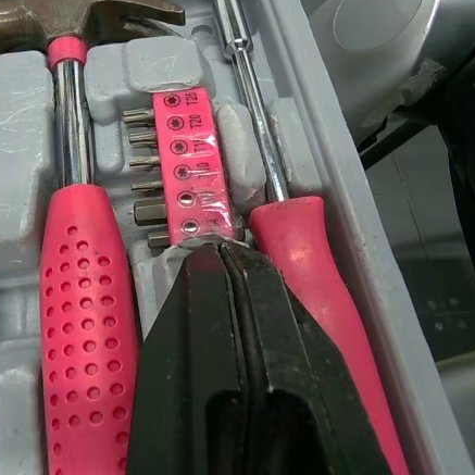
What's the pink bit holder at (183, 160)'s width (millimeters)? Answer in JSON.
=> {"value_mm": 15}
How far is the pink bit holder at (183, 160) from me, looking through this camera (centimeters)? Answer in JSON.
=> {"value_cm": 10.6}
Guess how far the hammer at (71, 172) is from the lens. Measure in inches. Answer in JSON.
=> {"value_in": 4.3}
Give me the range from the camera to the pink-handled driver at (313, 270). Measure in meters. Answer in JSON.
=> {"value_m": 0.092}
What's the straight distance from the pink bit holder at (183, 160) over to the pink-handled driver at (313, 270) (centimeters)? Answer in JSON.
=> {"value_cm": 4.0}
